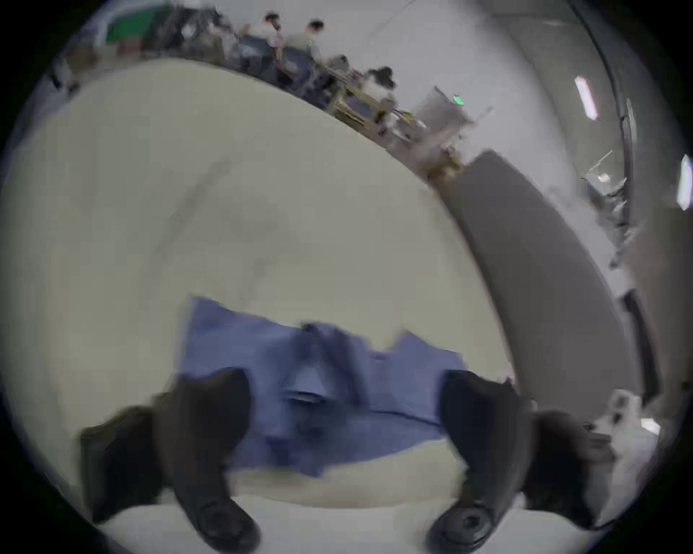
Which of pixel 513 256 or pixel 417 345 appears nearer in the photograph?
pixel 417 345

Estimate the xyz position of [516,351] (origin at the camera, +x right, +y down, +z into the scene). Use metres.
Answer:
(0.654, 0.283, 0.579)

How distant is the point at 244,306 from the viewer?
0.757ft

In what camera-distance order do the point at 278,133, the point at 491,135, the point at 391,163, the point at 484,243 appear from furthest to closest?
the point at 491,135 > the point at 391,163 > the point at 484,243 > the point at 278,133

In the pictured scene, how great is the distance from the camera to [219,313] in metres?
0.21

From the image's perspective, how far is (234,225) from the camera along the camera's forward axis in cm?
27.8

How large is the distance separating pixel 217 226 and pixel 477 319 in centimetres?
76.1

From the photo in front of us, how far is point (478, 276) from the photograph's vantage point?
0.85 meters

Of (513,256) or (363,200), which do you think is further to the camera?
(513,256)

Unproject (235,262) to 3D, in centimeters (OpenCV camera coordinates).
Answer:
(-15.1, -2.1, 25.2)

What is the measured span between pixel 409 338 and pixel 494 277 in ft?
2.28

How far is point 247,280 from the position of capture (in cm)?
25.1

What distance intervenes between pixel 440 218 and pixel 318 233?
0.90 m

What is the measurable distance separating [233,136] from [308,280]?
1.428 ft

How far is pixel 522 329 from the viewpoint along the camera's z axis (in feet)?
1.92

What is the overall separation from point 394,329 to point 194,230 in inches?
14.23

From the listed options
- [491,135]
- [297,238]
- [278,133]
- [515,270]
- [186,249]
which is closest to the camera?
[186,249]

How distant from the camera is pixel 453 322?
49.7cm

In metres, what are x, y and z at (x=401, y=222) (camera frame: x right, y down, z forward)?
(0.176, -0.180, 0.636)

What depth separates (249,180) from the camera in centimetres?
34.4

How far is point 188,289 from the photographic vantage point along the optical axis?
197mm

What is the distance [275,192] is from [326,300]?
238mm

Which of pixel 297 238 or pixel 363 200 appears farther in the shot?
pixel 363 200
